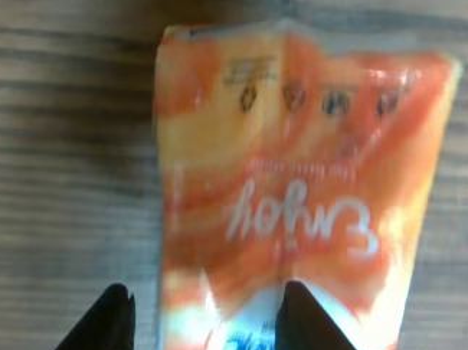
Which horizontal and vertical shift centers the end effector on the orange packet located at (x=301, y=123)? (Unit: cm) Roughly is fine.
2 cm right / 4 cm up
